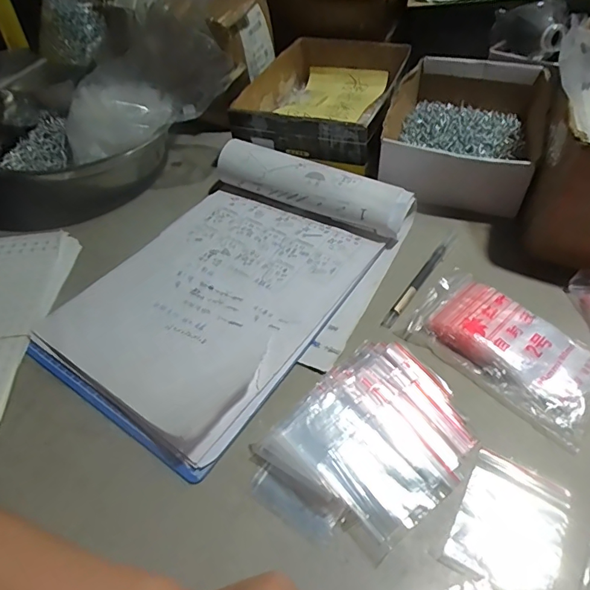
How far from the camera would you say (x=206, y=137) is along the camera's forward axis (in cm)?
69.5

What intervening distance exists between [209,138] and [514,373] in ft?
1.828

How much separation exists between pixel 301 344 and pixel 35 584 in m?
0.229

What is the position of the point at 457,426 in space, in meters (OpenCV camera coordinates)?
(0.117, 0.094, 0.320)

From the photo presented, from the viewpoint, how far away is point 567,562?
0.262 m

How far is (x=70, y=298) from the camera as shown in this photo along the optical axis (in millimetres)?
435

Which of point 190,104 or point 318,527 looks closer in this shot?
point 318,527

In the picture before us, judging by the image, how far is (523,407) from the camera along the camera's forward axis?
0.328m

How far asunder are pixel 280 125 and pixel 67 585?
1.516 ft

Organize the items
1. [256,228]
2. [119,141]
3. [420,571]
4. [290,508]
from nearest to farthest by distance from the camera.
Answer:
[420,571] → [290,508] → [256,228] → [119,141]

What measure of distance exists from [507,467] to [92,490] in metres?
0.286

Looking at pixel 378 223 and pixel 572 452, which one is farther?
pixel 378 223

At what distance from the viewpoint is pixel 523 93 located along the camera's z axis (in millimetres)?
599

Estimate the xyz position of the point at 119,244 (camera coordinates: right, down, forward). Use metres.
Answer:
(-0.197, -0.057, 0.498)

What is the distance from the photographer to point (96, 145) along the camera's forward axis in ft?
1.720

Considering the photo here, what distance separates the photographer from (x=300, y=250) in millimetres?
449

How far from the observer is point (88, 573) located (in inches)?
9.63

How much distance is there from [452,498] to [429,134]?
0.447 meters

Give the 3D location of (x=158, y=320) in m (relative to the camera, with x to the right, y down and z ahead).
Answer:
(-0.123, 0.023, 0.403)

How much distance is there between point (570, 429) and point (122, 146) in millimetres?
513

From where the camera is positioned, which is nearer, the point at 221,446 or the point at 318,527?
the point at 318,527

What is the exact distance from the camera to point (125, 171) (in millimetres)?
538

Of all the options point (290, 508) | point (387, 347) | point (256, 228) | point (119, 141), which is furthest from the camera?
point (119, 141)
